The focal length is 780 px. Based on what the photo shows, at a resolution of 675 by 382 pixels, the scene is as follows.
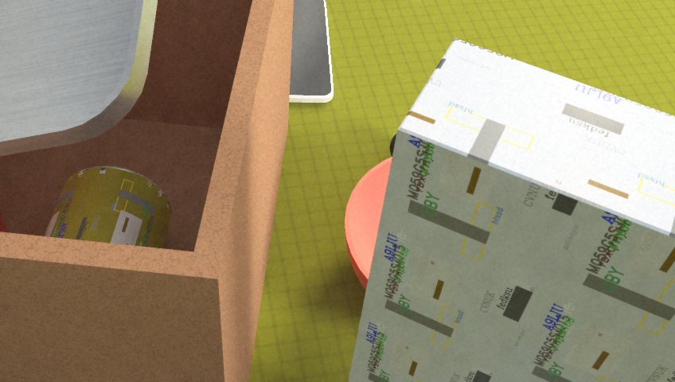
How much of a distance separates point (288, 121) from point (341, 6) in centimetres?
17.0

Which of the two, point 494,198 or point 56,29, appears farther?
point 56,29

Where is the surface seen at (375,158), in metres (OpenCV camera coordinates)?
(0.031, -0.026, 0.639)

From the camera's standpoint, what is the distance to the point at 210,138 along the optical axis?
63.5cm

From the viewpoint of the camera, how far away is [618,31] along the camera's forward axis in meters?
0.778

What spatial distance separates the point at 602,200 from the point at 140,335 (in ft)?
0.645

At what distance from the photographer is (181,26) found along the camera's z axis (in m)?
0.566

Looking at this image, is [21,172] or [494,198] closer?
[494,198]

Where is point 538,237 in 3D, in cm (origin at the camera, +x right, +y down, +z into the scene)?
(6.3, 1.5, 24.6)

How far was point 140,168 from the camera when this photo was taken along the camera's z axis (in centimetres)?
60.8

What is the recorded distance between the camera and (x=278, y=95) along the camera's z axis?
1.642 feet

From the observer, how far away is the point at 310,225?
0.589 m

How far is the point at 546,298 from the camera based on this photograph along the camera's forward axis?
26.5cm

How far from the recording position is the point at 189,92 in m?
0.615

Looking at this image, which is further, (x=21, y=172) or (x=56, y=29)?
(x=21, y=172)

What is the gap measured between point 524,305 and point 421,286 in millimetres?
39

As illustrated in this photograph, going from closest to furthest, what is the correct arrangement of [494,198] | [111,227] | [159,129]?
[494,198] < [111,227] < [159,129]

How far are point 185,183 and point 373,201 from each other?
0.149 metres

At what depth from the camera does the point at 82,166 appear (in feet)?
1.983

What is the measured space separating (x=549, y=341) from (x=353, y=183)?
0.351 metres

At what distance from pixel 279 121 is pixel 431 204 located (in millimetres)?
297

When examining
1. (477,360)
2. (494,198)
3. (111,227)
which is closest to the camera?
(494,198)

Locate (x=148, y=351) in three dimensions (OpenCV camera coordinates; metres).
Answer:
(-0.082, 0.069, 0.337)
